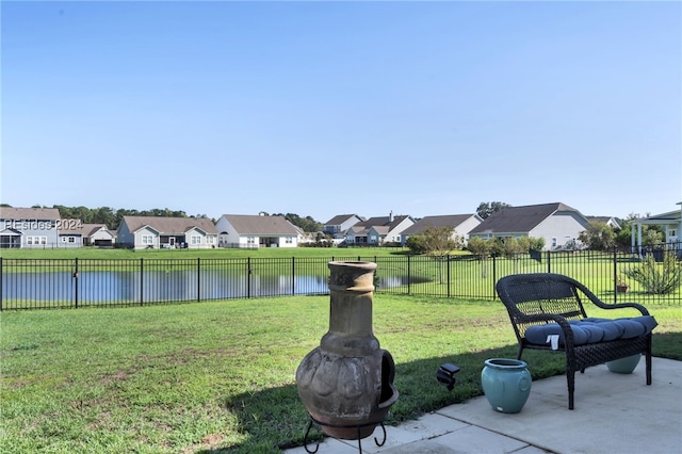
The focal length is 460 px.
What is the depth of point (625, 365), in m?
5.027
